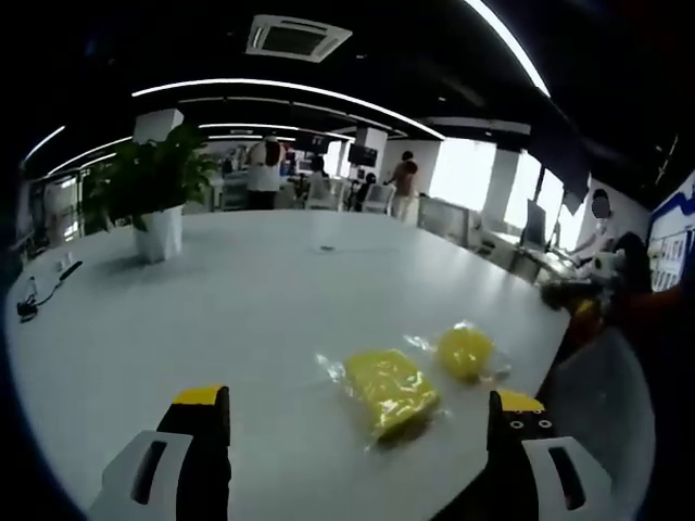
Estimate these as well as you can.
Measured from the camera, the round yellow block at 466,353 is 0.283 meters away.
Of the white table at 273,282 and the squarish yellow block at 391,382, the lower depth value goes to the squarish yellow block.
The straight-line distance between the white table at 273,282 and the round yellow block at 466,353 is 0.351 meters.
